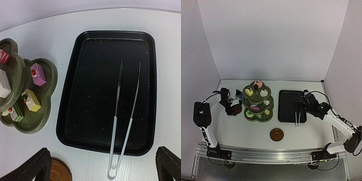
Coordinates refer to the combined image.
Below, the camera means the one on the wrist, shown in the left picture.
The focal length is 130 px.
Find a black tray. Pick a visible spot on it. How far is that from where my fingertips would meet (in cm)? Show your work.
Where the fingertips would meet: pixel (103, 157), depth ≈ 9.3 cm
Black tray: pixel (77, 75), depth ≈ 36.8 cm
Forward = object depth - fingertip depth = 36.8 - 9.3 = 27.5 cm
Right of the fingertips ≈ -7.8 cm
Down from the fingertips ≈ -9.6 cm
Total distance = sqrt(forward^2 + right^2 + down^2) = sqrt(27.5^2 + (-7.8)^2 + (-9.6)^2) = 30.2 cm
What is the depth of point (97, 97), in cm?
34.1
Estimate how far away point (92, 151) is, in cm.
30.3
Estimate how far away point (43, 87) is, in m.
0.37
